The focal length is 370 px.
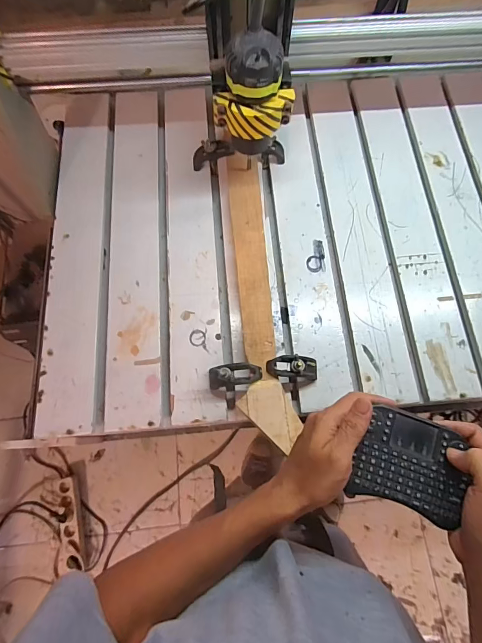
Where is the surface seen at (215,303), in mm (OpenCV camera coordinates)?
(-44, -34, 647)

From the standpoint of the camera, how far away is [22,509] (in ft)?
4.201

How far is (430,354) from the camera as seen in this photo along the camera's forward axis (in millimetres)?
625

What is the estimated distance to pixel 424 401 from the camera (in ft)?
1.981

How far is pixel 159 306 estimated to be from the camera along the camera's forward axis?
2.128 feet

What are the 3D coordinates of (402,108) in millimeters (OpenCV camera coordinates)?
(344, -457, 760)

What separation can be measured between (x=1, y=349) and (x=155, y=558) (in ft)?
5.137

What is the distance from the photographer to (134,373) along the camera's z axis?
61.2 centimetres

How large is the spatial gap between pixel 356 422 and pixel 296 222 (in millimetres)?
430

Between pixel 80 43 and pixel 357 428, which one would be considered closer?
pixel 357 428

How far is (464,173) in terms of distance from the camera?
71.3 cm

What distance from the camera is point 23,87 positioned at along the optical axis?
598mm

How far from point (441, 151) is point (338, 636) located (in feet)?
2.601

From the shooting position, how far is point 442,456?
390mm

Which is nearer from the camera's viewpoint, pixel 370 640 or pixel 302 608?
pixel 302 608

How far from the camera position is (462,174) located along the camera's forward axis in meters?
0.712

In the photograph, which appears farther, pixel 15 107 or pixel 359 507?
pixel 359 507

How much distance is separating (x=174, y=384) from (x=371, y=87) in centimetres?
74.3

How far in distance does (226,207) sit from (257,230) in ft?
0.269

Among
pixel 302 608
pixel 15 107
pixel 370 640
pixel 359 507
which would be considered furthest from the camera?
pixel 359 507

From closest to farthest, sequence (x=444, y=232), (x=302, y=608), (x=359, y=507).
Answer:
(x=302, y=608), (x=444, y=232), (x=359, y=507)

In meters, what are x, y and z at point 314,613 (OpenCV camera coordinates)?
(0.063, 0.247, 0.335)

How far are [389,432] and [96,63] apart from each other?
2.482ft
